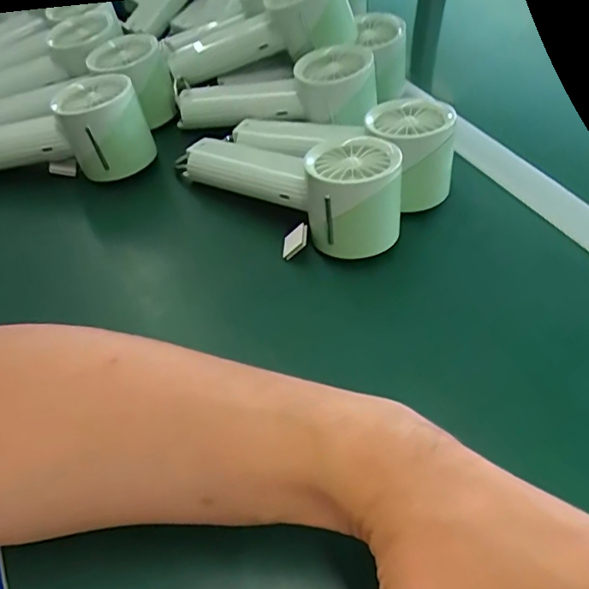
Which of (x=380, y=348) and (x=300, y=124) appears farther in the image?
(x=300, y=124)

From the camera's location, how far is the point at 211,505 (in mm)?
210

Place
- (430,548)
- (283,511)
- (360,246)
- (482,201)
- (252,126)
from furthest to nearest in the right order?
(252,126), (482,201), (360,246), (283,511), (430,548)

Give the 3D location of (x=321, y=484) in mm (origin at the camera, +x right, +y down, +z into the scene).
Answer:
(10, 70, 194)

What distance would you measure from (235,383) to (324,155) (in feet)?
0.617

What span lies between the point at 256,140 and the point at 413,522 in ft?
1.060

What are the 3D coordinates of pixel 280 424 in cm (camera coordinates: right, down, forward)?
(-0.5, 5.0, 20.2)

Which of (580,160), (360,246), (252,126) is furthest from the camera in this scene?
(580,160)

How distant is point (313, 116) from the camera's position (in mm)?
421

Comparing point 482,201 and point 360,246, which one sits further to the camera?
point 482,201

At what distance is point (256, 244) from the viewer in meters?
0.375

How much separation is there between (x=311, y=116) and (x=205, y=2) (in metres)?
0.256

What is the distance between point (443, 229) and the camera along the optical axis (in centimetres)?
37.9

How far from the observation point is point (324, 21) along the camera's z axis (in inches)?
17.09

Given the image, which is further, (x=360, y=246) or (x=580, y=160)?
(x=580, y=160)

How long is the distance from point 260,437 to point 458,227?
0.241 m

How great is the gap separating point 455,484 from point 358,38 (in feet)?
1.301

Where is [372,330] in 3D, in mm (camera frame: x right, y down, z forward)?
(56, 26, 375)

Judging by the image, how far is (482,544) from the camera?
0.163 meters

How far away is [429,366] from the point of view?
1.197 feet

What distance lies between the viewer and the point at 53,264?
458mm

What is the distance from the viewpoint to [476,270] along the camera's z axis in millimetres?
367

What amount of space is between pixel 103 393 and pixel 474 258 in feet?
0.868
